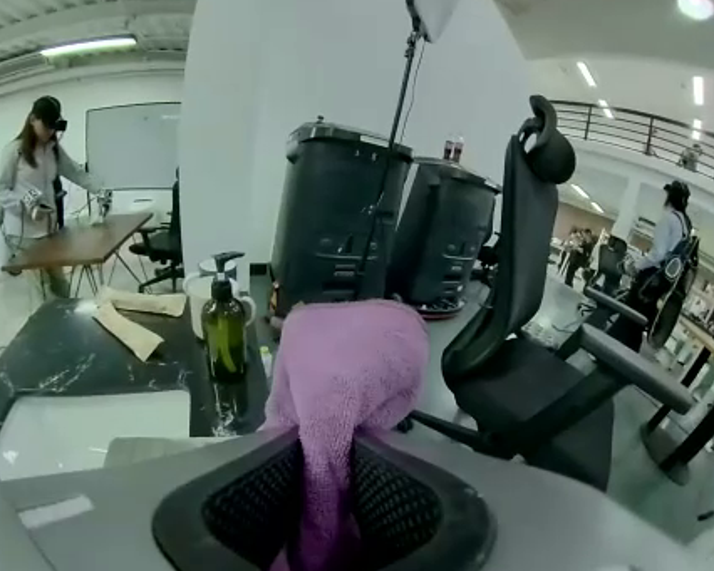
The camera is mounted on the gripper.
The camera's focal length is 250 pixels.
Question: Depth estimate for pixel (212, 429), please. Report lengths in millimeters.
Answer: 258 mm

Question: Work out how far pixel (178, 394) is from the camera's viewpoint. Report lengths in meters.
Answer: 0.289 m

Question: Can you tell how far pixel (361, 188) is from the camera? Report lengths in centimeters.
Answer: 110.1 cm

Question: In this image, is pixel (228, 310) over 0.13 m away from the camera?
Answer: yes

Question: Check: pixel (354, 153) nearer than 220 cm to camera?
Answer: yes

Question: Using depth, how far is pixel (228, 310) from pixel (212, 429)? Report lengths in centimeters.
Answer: 15.5 cm

